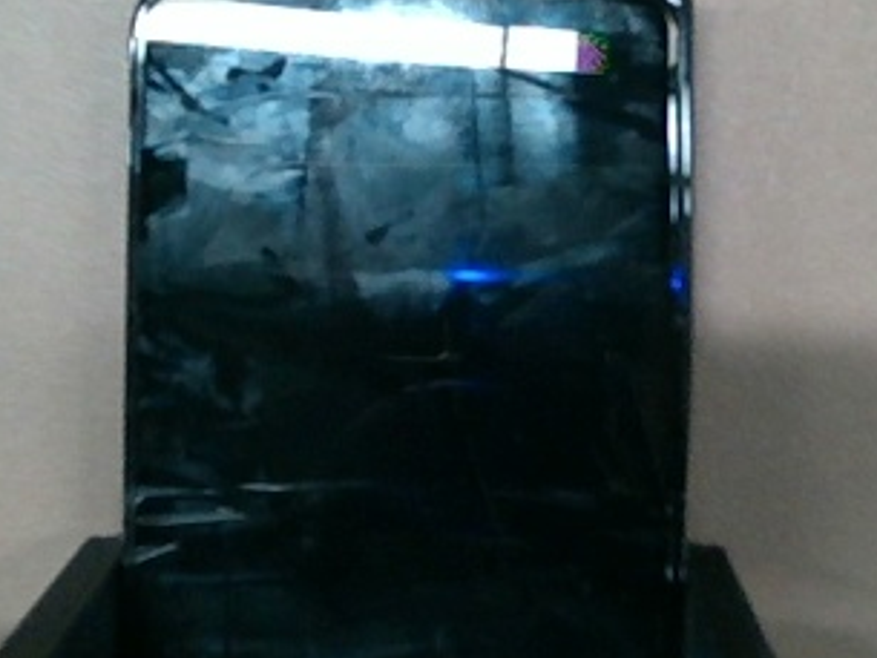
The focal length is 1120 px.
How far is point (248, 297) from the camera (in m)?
0.138
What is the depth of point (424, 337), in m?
0.138
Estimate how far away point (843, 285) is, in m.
0.151
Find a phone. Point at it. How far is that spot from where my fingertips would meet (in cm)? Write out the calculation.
Where the fingertips would meet: at (414, 587), depth: about 16.4 cm
Phone: at (412, 185), depth: about 13.9 cm
Forward = object depth - fingertip depth = 13.9 - 16.4 = -2.5 cm
Right of the fingertips: about 0.2 cm
Down from the fingertips: about -5.9 cm
Total distance = sqrt(forward^2 + right^2 + down^2) = sqrt((-2.5)^2 + 0.2^2 + (-5.9)^2) = 6.4 cm
